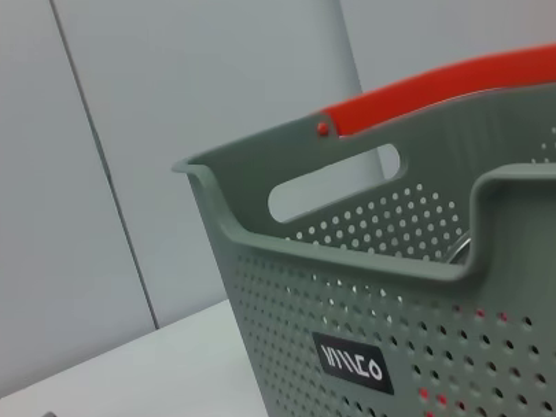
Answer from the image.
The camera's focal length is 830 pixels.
Let me know the depth of the spot at 540,81. (in cm)
=> roughly 56.0cm
What's the 3D distance the spot at 453,17 to the spot at 369,331 in cm?
=> roughly 44.3cm
Tell me how far into the scene the spot at 369,331 sits, measured from the camera. (in cm)
=> roughly 36.1cm
Could you check if the spot at 427,10 is closer to the camera than 40cm?
=> no
What distance is the spot at 531,397 from the camera at in cm?
=> roughly 29.3cm
